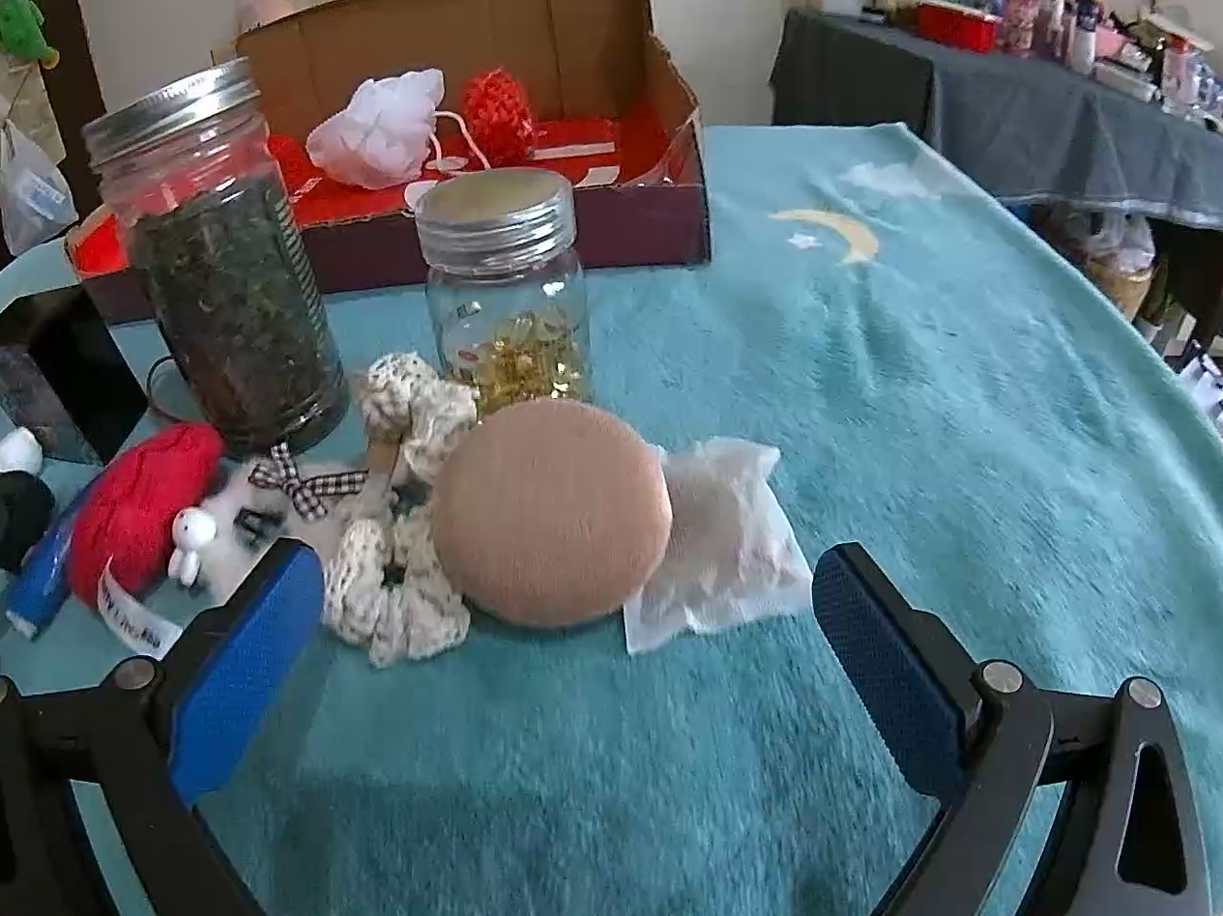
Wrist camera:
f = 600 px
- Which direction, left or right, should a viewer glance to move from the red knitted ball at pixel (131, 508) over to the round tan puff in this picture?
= right
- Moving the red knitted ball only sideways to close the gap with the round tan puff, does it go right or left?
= right
